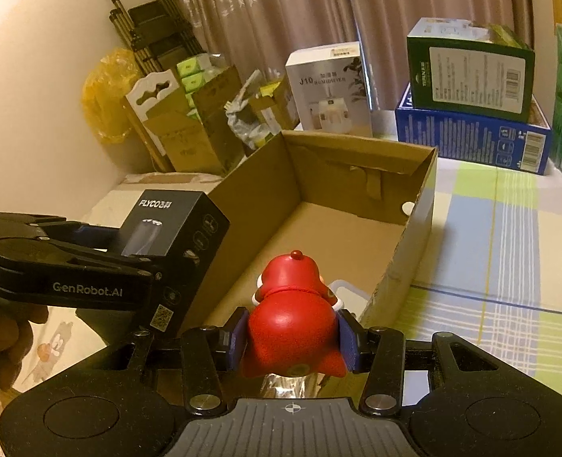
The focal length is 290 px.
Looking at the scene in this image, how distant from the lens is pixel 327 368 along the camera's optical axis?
4.69 inches

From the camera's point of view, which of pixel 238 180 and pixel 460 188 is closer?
pixel 238 180

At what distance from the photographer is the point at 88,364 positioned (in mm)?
63

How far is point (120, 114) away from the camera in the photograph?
1.210 m

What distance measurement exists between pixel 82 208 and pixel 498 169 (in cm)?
171.0

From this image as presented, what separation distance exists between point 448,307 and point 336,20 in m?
1.407

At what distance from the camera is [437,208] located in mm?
388

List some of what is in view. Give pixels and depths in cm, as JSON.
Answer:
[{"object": "red figurine", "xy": [293, 327], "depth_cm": 11.5}]

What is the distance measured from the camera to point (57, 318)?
88.7 cm

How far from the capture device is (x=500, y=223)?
334 mm

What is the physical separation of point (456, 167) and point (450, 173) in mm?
24

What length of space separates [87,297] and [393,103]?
1.611 m

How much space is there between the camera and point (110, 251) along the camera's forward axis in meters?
0.216

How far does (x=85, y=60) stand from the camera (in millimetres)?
1140

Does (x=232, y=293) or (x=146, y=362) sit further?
(x=232, y=293)

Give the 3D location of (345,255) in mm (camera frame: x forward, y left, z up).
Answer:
(375, -82, -34)

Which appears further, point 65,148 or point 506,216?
point 65,148

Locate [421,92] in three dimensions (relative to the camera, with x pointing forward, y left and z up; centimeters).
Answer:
(40.2, -21.8, 21.8)
